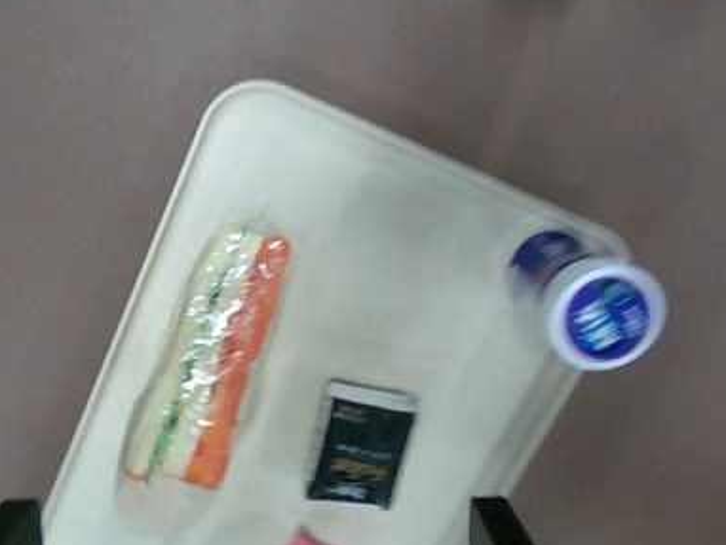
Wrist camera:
Estimate the real-world distance between the tray located at column 360, row 225 and the sandwich located at column 210, row 356.
=> 116 millimeters
How far does the camera sit from the sandwich located at column 210, row 356?
=> 369 millimeters
I'd like the distance from the camera to the tray located at column 360, row 225.
=> 423 millimeters
Could you tell me how far apart the spot at column 487, row 407 and the spot at column 316, row 420 really are?
=> 108 millimeters
Determine the distance from the spot at column 251, row 443 to the spot at column 249, row 219.
=> 145 millimeters
Between the spot at column 609, row 143 and the spot at column 523, row 67, how far is it?
=> 67 millimeters
Is the spot at column 523, row 67 in front of the spot at column 487, row 407, as seen from the camera?
=> yes
distance from camera to the spot at column 249, row 219?
=> 414 millimeters
